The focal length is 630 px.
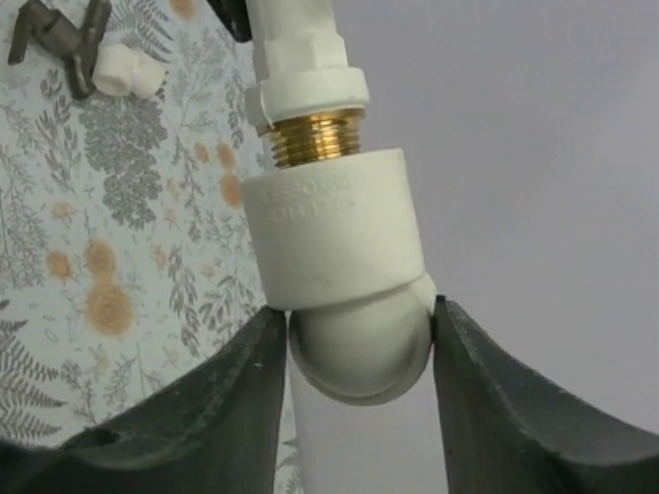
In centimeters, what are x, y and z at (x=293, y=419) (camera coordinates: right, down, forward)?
(-3.9, 19.0, 69.5)

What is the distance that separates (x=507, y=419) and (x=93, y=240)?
0.495 meters

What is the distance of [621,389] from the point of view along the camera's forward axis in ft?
1.761

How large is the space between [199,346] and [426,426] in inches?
9.36

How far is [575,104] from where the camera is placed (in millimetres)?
582

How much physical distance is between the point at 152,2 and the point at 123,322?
13.31 inches

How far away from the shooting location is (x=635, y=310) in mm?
537

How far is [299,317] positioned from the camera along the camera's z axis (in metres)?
0.137

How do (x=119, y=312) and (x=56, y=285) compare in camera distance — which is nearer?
(x=56, y=285)

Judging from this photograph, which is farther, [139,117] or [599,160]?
[139,117]

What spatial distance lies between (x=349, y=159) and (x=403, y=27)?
610mm

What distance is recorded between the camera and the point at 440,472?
0.613 m

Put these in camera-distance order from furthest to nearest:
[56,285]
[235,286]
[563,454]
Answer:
[235,286]
[56,285]
[563,454]

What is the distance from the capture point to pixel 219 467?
0.069m

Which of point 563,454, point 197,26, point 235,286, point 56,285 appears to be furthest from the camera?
point 197,26

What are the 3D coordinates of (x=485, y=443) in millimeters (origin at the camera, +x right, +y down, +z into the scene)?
(19, 24, 74)

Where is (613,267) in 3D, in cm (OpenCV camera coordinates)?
(25.6, 1.9, 55.0)

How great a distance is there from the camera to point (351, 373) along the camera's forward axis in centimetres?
13.5

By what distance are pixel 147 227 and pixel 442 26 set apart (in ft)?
1.211

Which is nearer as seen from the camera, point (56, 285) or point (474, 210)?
point (56, 285)

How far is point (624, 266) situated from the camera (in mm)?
545

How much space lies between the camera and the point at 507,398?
0.088 m

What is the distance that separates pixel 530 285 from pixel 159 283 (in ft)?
1.131
